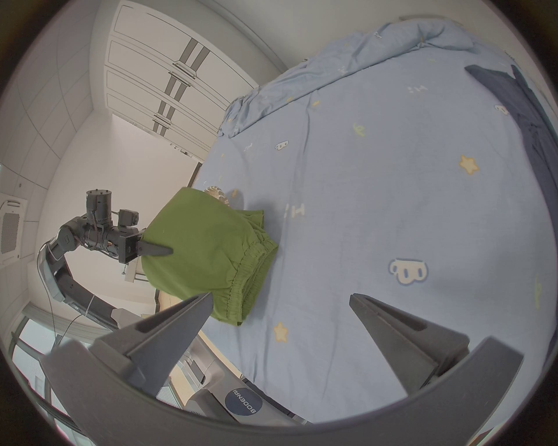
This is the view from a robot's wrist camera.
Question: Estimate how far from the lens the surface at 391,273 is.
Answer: It's 168 mm away.

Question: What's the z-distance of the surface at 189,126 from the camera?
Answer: The depth is 1402 mm.

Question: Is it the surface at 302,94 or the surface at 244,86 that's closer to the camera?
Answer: The surface at 302,94 is nearer.

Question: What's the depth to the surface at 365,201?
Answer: Close to 225 mm.

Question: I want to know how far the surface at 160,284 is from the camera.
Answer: Depth: 237 mm.

